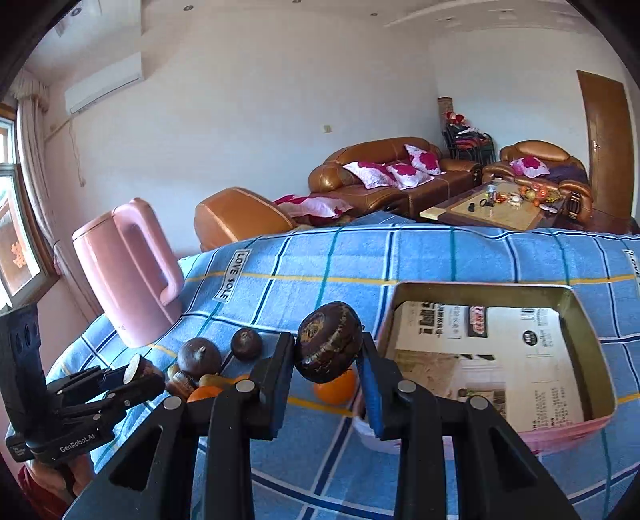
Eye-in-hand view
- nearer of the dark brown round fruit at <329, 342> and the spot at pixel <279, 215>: the dark brown round fruit at <329, 342>
